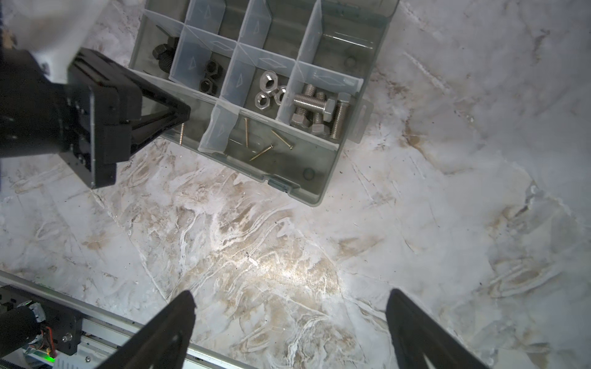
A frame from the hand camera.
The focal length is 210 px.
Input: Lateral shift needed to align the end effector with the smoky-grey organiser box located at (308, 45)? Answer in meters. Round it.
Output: Right 0.02 m.
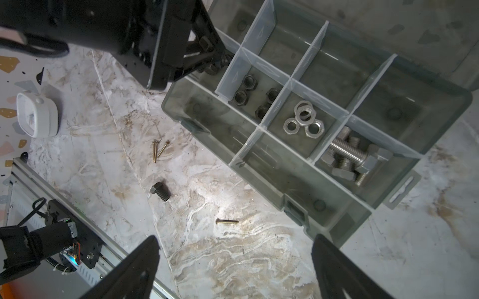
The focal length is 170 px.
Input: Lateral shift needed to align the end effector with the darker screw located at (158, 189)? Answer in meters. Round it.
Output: Left 0.14 m.
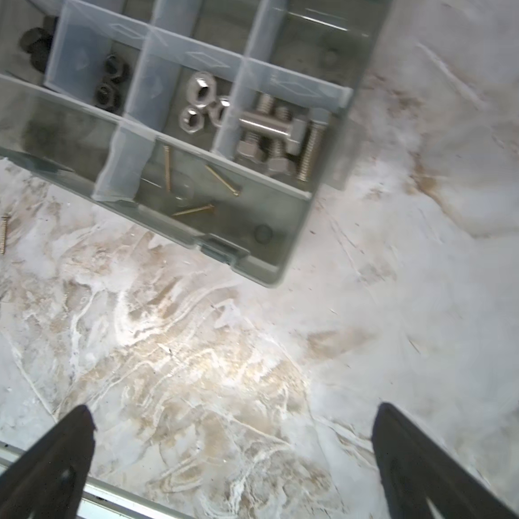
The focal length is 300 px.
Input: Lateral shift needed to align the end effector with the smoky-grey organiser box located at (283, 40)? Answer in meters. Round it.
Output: Right 0.04 m.
